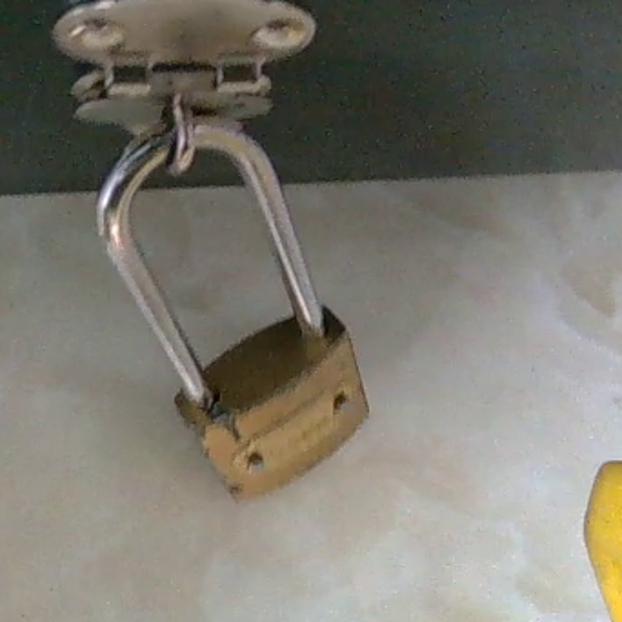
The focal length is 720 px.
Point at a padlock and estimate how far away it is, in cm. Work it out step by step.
Pixel: (279, 401)
Opposite edges: (157, 335), (306, 268)
Span in pixels = √((306 − 157)² + (335 − 268)²) = 163 px
Physical span ≈ 2.4 cm
Depth = focal length × physical span / span in pixels = 720 × 2.4 / 163 = 10.6 cm
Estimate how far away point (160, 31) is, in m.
0.06
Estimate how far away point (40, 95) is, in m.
0.08
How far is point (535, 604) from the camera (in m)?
0.14
